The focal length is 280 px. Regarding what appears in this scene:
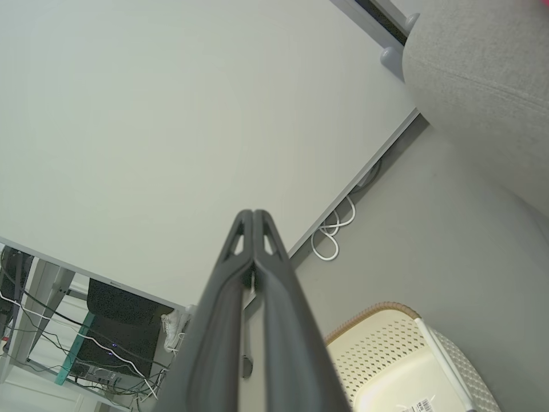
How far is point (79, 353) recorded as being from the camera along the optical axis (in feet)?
5.156

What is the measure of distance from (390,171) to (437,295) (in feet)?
1.199

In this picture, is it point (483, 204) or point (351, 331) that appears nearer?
point (351, 331)

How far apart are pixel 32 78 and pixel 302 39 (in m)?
0.584

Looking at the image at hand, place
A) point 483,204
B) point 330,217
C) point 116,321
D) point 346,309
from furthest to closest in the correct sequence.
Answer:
point 116,321 → point 330,217 → point 346,309 → point 483,204

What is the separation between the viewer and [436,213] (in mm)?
625

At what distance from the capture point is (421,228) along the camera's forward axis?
639 millimetres

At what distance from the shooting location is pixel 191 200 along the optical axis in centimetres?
75.3

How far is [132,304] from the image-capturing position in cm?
164.1

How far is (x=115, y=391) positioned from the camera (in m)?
1.664

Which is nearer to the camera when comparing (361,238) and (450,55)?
(450,55)

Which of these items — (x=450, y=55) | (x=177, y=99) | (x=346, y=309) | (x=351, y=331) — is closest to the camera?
(x=450, y=55)

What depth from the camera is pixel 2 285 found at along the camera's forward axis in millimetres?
1034

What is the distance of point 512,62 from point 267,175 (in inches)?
22.14

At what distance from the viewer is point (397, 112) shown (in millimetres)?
705

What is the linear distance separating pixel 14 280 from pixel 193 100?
1.096 m

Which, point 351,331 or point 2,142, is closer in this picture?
point 351,331

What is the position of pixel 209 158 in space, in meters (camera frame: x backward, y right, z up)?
(-0.697, -0.167, 0.119)

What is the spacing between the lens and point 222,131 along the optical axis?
0.668m

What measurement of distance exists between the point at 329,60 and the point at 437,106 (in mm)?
352

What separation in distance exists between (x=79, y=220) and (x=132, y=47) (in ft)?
1.579

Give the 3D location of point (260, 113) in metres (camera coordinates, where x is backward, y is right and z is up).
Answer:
(-0.658, -0.035, 0.219)

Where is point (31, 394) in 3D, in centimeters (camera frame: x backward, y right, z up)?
(-219.4, -211.6, -165.3)
